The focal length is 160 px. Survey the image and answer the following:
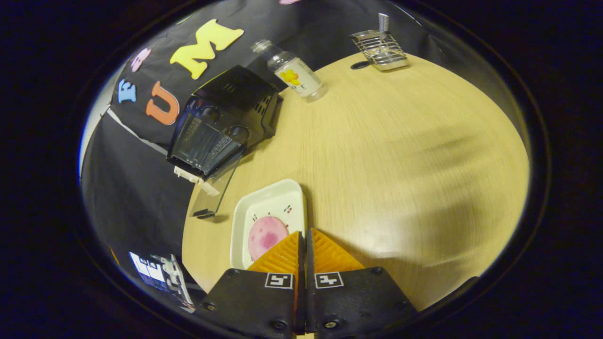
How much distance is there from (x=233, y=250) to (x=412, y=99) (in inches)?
13.51

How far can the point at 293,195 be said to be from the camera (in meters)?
0.179

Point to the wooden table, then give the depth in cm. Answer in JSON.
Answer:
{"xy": [400, 155], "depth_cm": 12.0}

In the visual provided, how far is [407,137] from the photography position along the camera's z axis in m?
0.122

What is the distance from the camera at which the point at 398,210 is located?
0.100 m

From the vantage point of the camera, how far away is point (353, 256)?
10.4 cm

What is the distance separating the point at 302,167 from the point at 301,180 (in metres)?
0.021

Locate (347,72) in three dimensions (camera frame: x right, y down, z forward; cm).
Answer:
(10.2, -25.5, 25.8)

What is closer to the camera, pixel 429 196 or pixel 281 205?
pixel 429 196

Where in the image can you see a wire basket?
(380, 44)

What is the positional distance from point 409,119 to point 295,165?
16.4 cm

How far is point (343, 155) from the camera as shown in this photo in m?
0.166

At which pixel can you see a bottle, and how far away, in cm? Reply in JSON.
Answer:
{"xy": [292, 70], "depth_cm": 21.3}

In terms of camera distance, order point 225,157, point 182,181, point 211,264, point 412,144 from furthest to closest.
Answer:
point 182,181 > point 225,157 > point 211,264 > point 412,144

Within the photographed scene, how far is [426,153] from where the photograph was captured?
0.102 m

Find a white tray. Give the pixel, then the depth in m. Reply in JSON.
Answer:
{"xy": [247, 217], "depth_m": 0.218}

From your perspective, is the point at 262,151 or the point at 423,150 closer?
the point at 423,150

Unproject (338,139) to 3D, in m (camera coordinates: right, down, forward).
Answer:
(0.045, -0.048, 0.183)

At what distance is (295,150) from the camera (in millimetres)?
228

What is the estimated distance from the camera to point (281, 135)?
0.285 meters

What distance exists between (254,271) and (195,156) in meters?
0.523

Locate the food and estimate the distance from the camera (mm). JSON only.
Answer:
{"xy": [267, 234], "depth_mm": 170}
